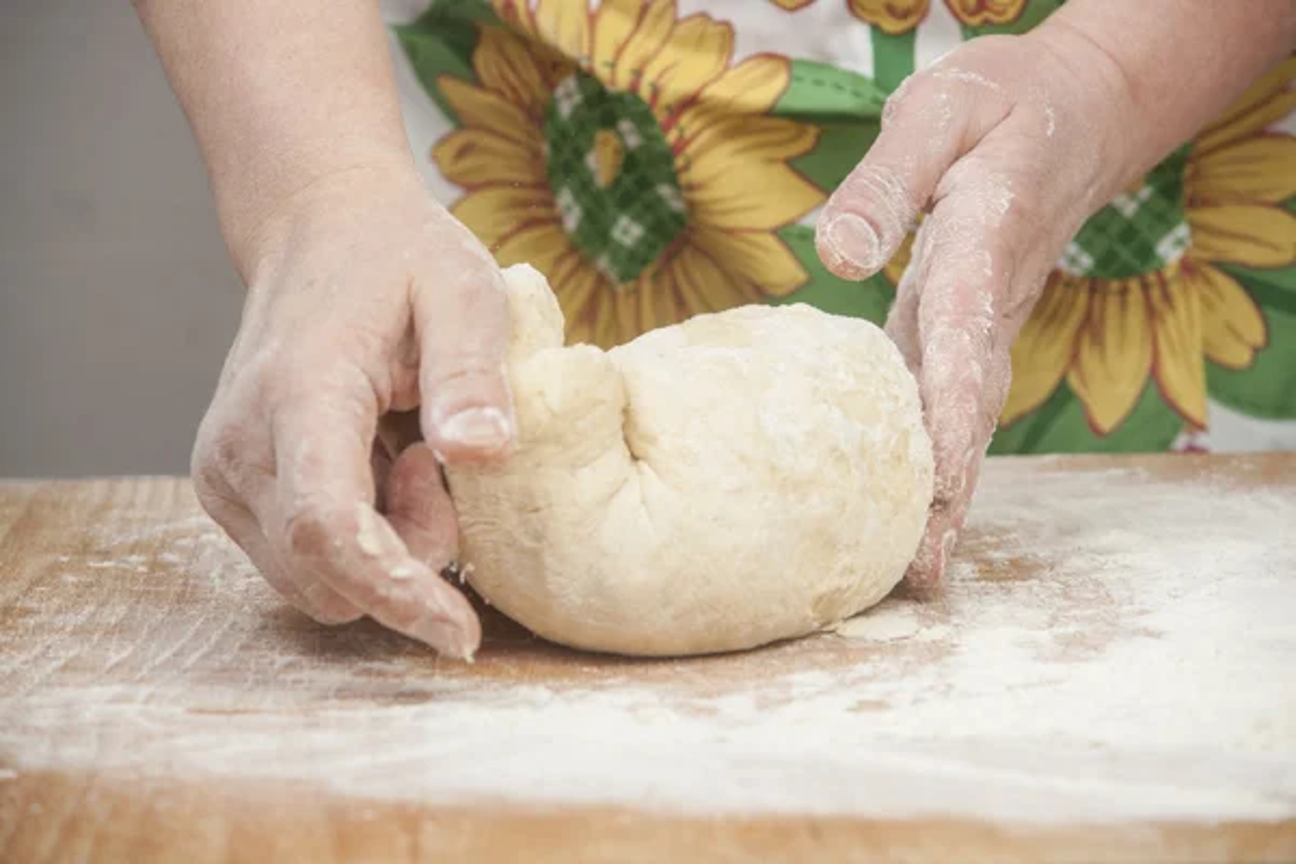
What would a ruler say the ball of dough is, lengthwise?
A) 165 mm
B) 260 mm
A

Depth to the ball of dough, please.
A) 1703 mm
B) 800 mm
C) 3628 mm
B

